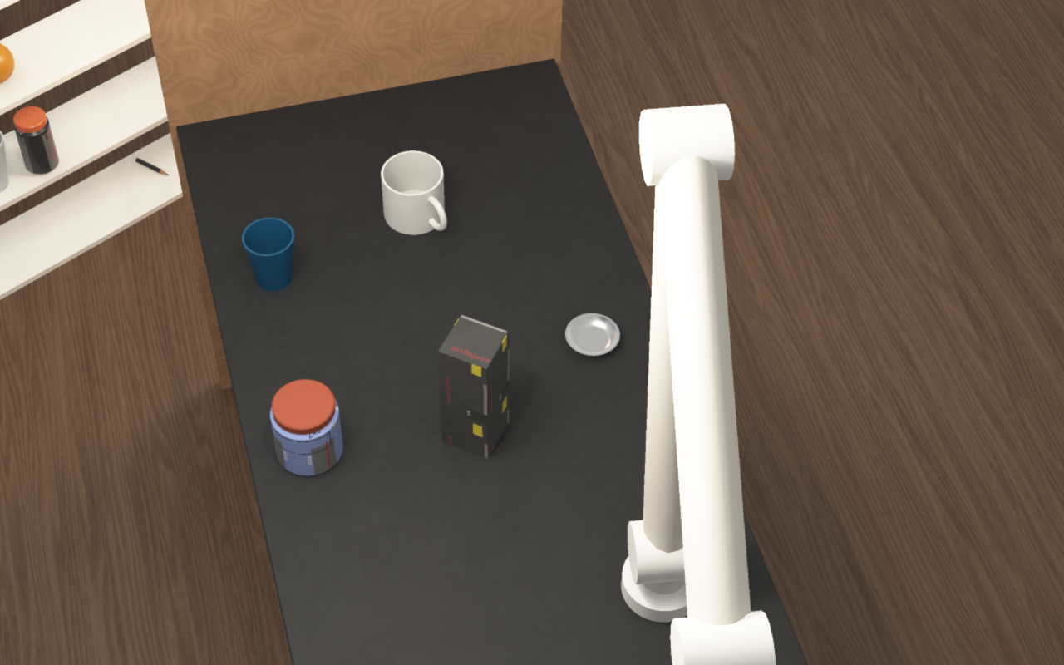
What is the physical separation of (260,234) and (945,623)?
133.3 centimetres

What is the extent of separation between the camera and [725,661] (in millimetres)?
1657

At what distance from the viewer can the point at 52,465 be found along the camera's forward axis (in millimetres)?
3229

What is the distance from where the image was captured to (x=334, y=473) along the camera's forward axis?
2.411 metres

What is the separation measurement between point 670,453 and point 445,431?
0.431 m

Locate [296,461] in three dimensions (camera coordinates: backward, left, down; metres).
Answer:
(-2.379, 0.310, 0.170)

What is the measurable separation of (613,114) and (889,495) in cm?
106.9

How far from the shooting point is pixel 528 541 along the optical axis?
2347 mm

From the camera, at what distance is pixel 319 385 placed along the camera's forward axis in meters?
2.370

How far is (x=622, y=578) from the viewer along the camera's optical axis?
89.91 inches

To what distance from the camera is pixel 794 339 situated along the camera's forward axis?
3.433m

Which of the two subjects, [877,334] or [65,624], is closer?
[65,624]

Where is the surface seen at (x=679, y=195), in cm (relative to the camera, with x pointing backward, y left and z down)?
(-181.3, -14.8, -13.7)

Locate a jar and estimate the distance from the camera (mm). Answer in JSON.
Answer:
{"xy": [306, 427], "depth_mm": 2327}

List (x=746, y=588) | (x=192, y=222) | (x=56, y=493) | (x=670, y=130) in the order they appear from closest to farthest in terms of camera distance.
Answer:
(x=746, y=588) → (x=670, y=130) → (x=192, y=222) → (x=56, y=493)

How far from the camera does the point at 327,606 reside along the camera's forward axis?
228.2 cm

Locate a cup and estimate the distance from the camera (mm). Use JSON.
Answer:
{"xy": [270, 252], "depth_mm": 2622}

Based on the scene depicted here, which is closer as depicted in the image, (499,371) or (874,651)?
(499,371)

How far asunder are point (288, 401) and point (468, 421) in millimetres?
236
